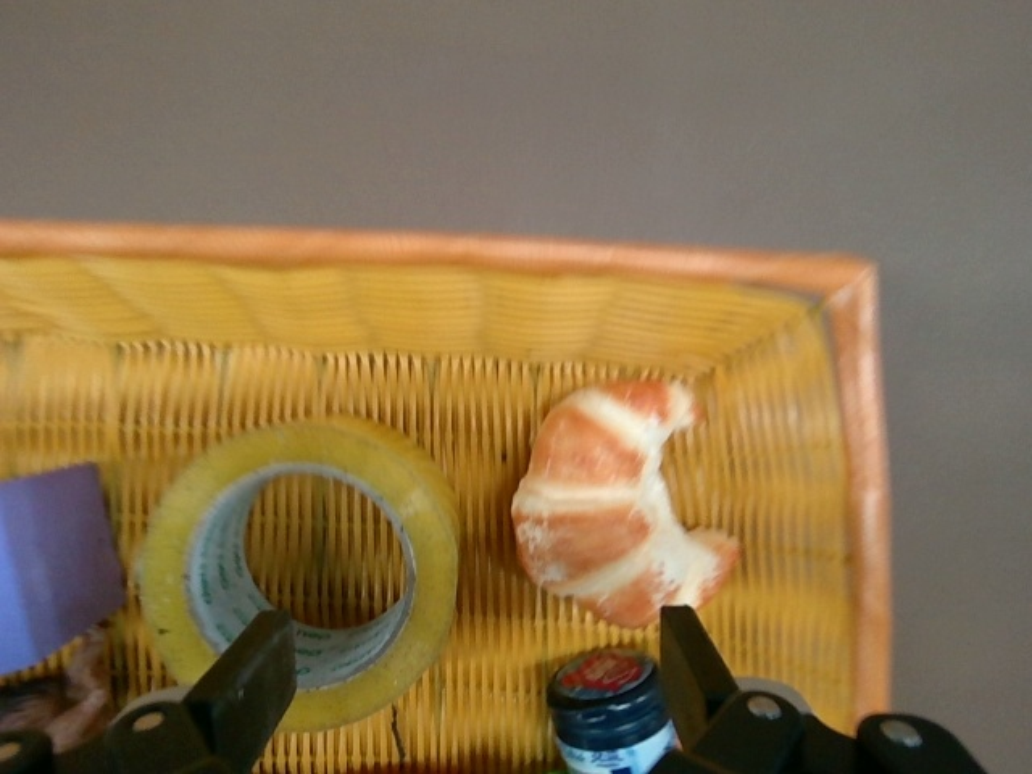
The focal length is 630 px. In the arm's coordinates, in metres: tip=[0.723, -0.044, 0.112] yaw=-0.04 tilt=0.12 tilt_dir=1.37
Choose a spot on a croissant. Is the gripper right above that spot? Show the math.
Croissant: pixel (603, 540)
Where the gripper would land: (487, 526)
Error right in the image ≈ 0.043 m
Error up in the image ≈ 0.005 m (measured parallel to the ground, though from here the point appears below the landing spot)
Image right, in the arm's axes = (cos(yaw), sin(yaw)) = (cos(-0.04), sin(-0.04)) = (0.999, -0.040)
Image up, in the arm's axes = (-sin(yaw), cos(yaw)) = (0.040, 0.999)
Move = error right · image right + error up · image up = 0.043 · (0.999, -0.040) + 0.005 · (0.040, 0.999) = (0.043, 0.003) m
Goal = tip + move = (0.723, -0.044) + (0.043, 0.003) = (0.766, -0.041) m
Length of the move = √(0.043² + 0.003²) = 0.043 m
Lined up (within 0.02 m)? 0.043 ≥ 0.02, so no
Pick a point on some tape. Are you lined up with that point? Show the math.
Tape: pixel (199, 592)
Where the gripper would land: (487, 526)
Error right in the image ≈ -0.104 m
Error up in the image ≈ -0.012 m
Image right, in the arm's axes = (cos(yaw), sin(yaw)) = (cos(-0.04), sin(-0.04)) = (0.999, -0.040)
Image up, in the arm's axes = (-sin(yaw), cos(yaw)) = (0.040, 0.999)
Move = error right · image right + error up · image up = -0.104 · (0.999, -0.040) + (-0.012) · (0.040, 0.999) = (-0.104, -0.008) m
Goal = tip + move = (0.723, -0.044) + (-0.104, -0.008) = (0.619, -0.052) m
Length of the move = √((-0.104)² + (-0.008)²) = 0.104 m
Lined up (within 0.02 m)? 0.104 ≥ 0.02, so no
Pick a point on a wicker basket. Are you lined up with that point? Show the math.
Wicker basket: pixel (155, 342)
Where the gripper would land: (487, 526)
Error right in the image ≈ -0.136 m
Error up in the image ≈ 0.081 m
Image right, in the arm's axes = (cos(yaw), sin(yaw)) = (cos(-0.04), sin(-0.04)) = (0.999, -0.040)
Image up, in the arm's axes = (-sin(yaw), cos(yaw)) = (0.040, 0.999)
Move = error right · image right + error up · image up = -0.136 · (0.999, -0.040) + 0.081 · (0.040, 0.999) = (-0.133, 0.086) m
Goal = tip + move = (0.723, -0.044) + (-0.133, 0.086) = (0.590, 0.042) m
Length of the move = √((-0.133)² + 0.086²) = 0.158 m
Lined up (within 0.02 m)? 0.158 ≥ 0.02, so no
